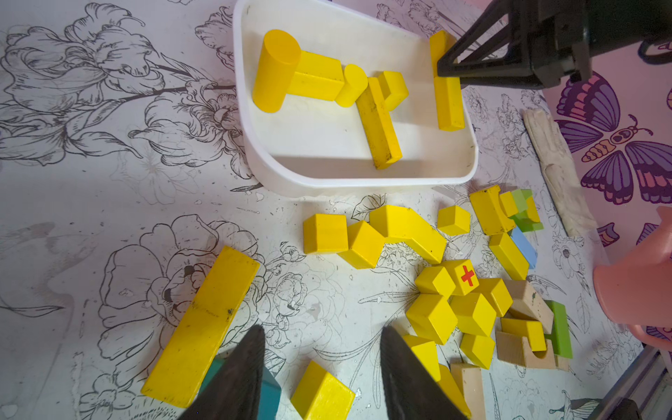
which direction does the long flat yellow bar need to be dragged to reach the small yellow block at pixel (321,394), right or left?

right

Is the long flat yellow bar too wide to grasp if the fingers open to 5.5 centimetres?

no

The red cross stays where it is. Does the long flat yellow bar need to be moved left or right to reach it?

right

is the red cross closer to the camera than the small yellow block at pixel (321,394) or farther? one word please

farther

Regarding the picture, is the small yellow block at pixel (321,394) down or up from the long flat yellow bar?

down

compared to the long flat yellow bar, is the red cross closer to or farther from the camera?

farther

